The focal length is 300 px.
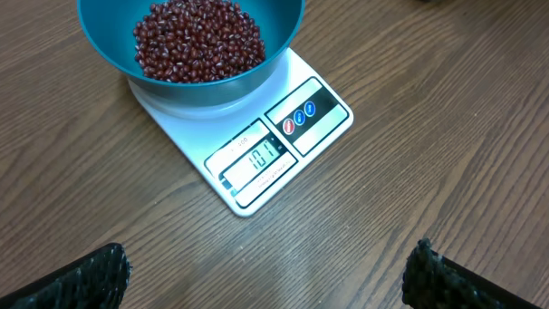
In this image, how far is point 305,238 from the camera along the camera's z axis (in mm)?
263

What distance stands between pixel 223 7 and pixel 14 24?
237mm

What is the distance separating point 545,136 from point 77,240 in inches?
18.85

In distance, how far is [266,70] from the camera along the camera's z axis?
214mm

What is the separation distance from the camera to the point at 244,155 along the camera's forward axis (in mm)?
266

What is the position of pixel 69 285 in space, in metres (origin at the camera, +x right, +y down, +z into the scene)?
(-0.049, 0.031, 0.069)

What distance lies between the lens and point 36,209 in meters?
0.253

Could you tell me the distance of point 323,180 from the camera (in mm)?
283

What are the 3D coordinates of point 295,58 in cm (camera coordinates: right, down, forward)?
(2.2, -9.8, 30.1)

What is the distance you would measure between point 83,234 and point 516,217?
40.2cm

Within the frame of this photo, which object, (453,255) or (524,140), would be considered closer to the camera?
(453,255)

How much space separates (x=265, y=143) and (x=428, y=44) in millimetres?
240

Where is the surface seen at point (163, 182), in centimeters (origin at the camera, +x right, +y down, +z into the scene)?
(-10.2, 2.6, 27.0)

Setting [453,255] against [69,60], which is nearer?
[453,255]

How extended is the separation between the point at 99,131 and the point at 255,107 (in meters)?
0.154

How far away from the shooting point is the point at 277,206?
0.891 ft

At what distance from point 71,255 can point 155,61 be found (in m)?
0.180

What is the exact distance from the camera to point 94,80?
301 millimetres

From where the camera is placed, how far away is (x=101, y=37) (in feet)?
0.718

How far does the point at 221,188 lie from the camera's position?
0.255 meters

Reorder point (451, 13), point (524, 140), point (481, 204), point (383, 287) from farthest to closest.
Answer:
point (451, 13), point (524, 140), point (481, 204), point (383, 287)

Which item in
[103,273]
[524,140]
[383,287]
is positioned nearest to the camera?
[103,273]

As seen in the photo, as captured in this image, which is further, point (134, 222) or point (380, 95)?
point (380, 95)
